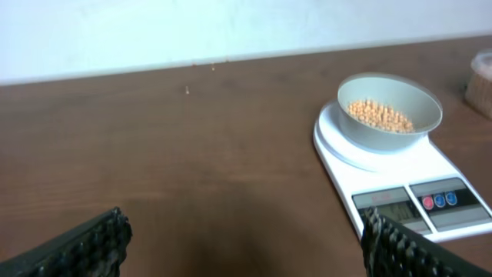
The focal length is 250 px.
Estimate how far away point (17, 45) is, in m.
0.472
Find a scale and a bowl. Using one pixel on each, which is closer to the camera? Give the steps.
Scale: at (407, 181), depth: about 29.2 cm
Bowl: at (387, 88), depth: about 34.3 cm
Depths: 29.2 < 34.3
Closer: scale
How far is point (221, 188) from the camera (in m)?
0.316
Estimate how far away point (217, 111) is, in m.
0.432
